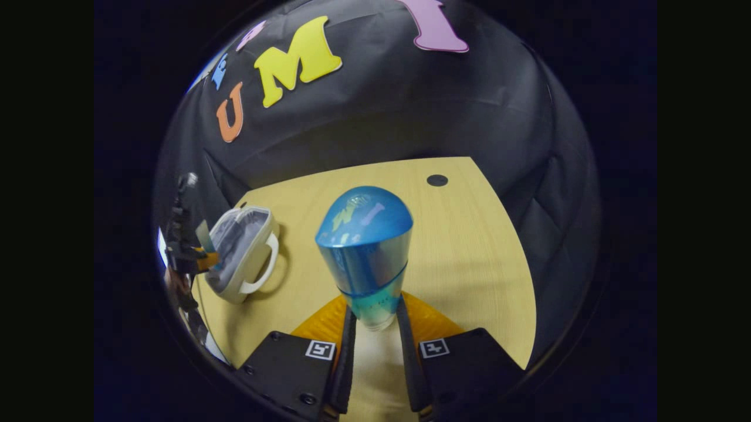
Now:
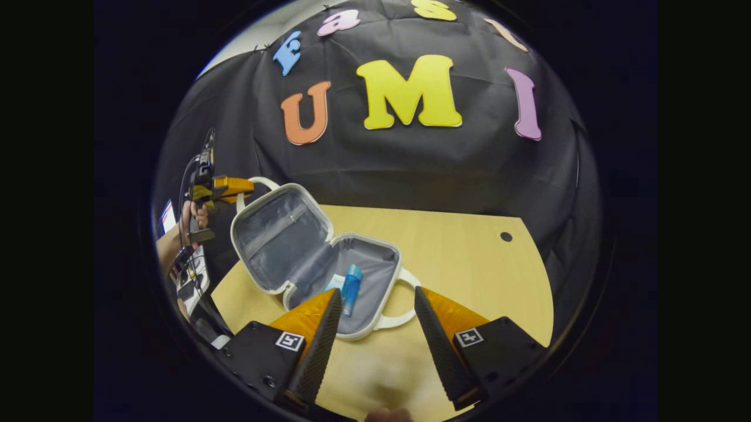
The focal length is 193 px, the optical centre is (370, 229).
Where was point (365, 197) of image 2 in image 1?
[277, 171]
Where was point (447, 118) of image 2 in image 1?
[326, 65]
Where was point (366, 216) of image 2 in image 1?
[276, 189]
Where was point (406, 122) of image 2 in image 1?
[291, 87]
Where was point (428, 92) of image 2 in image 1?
[305, 53]
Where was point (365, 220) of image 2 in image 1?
[275, 193]
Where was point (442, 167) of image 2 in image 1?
[332, 120]
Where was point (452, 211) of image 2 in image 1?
[362, 164]
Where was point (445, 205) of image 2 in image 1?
[352, 159]
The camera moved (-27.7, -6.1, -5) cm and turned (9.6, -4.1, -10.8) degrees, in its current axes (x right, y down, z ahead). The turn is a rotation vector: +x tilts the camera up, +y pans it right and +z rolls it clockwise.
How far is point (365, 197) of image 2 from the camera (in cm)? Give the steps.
In image 1: (277, 171)
Lens distortion: too large to triangulate
Depth ≈ 85.9 cm
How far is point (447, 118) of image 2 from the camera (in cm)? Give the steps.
In image 1: (326, 65)
Lens distortion: too large to triangulate
Depth ≈ 52.3 cm
